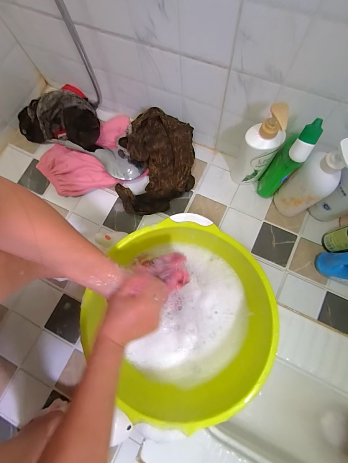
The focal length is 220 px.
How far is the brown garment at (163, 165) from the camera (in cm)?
58.1
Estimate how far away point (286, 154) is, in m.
0.456
